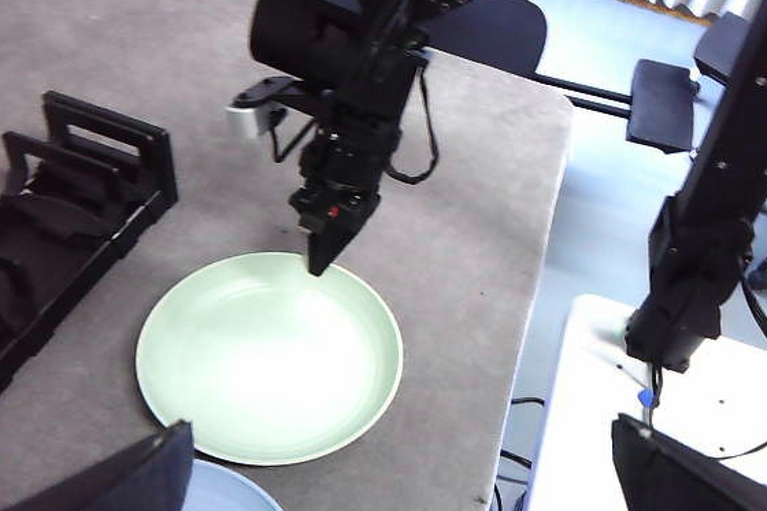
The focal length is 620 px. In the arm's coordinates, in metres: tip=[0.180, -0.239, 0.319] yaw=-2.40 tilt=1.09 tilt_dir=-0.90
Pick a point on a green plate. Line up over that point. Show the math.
Green plate: pixel (275, 358)
Spot straight below the gripper: below the image
Error right in the image ≈ -0.069 m
Error up in the image ≈ 0.240 m
Image right, in the arm's axes = (cos(yaw), sin(yaw)) = (cos(-2.40), sin(-2.40)) = (-0.737, -0.675)
Image up, in the arm's axes = (-sin(yaw), cos(yaw)) = (0.675, -0.737)
Move = error right * image right + error up * image up = -0.069 * (-0.737, -0.675) + 0.240 * (0.675, -0.737) = (0.213, -0.130) m
New position = tip + move = (0.180, -0.239) + (0.213, -0.130) = (0.393, -0.369) m
Distance to move = sqrt(0.213^2 + (-0.130)^2) = 0.250 m
Lined up before the move (within 0.02 m)? 0.250 >= 0.02, so no
